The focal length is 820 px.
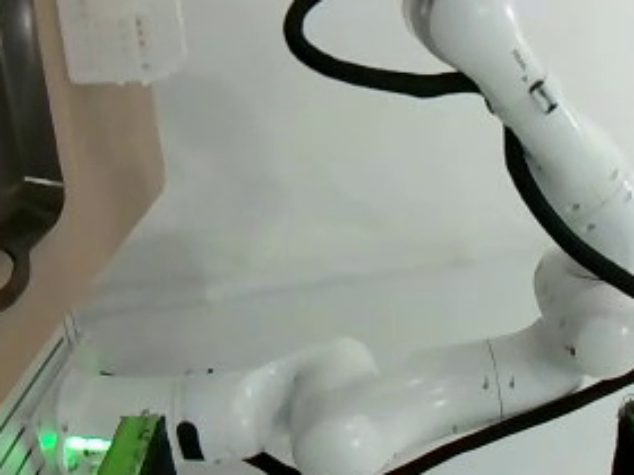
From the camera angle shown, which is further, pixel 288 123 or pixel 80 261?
pixel 288 123

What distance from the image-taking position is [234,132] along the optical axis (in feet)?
5.452

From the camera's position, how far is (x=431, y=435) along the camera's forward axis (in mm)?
956

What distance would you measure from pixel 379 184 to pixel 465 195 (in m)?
0.180

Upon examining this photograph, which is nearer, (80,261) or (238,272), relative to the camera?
(80,261)

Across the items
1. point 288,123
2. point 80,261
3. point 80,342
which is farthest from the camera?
point 288,123

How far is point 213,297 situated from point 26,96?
123.4 centimetres

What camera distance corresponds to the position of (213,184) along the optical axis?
5.613 feet

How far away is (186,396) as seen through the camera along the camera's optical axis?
0.989 meters

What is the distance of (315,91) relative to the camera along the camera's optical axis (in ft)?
5.330

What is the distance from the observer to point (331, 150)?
1.669 m

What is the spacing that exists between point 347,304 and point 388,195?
26.6cm

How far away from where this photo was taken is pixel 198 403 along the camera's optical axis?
38.83 inches

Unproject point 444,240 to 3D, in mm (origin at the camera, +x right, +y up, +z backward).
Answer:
(270, -8, -1724)

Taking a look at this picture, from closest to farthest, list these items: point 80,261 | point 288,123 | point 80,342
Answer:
point 80,261, point 80,342, point 288,123

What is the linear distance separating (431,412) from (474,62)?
16.86 inches

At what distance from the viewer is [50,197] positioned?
614 millimetres

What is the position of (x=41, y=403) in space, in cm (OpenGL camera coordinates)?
(-33.3, -20.4, -94.6)

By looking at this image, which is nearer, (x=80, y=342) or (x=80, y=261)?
(x=80, y=261)

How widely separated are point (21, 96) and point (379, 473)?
0.617 metres

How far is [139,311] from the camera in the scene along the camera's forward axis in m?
1.833

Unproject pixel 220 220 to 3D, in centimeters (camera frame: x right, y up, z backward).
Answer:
(-20.5, 3.5, -174.5)

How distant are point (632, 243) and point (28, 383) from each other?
69.4 cm
